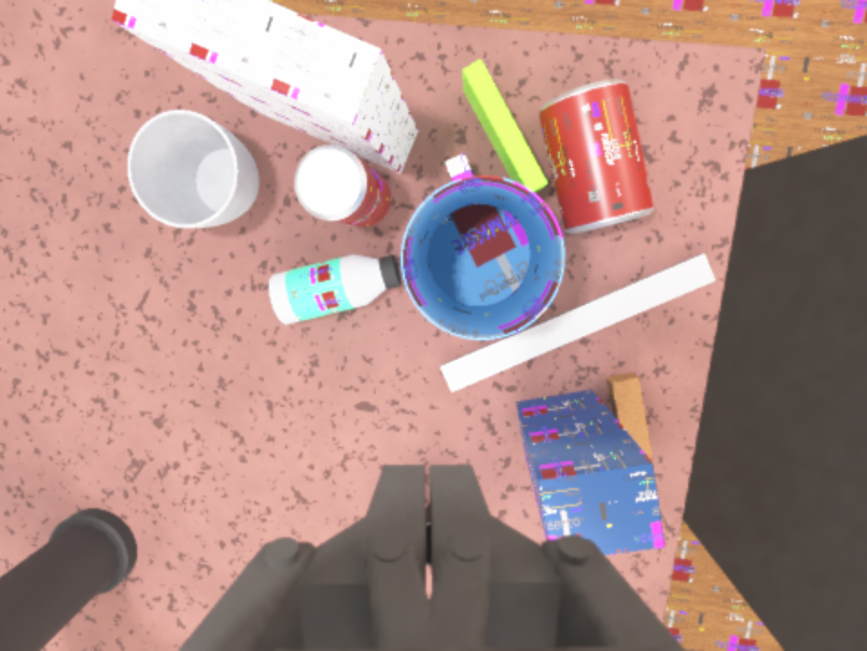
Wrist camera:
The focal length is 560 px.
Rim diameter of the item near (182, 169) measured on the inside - 0.089 m
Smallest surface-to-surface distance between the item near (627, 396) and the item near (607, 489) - 0.015 m
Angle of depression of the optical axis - 81 deg
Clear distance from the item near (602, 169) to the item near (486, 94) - 0.010 m
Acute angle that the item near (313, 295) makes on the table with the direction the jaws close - 13 deg
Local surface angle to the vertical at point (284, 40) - 90 deg
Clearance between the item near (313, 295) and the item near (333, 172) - 0.026 m
